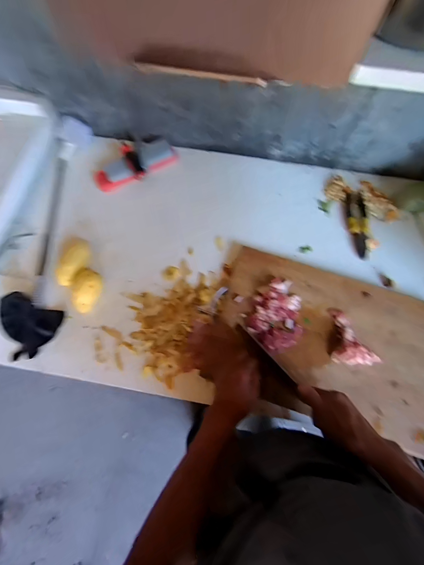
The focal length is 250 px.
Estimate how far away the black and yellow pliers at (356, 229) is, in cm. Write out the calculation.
Edges: (349, 192), (364, 259)
Physical size across the view ≈ 18.7 cm
Apparent size = √((364 - 349)² + (259 - 192)²) = 69 px
Depth = focal length · physical size / apparent size = 250 · 18.7 / 69 = 67.8 cm
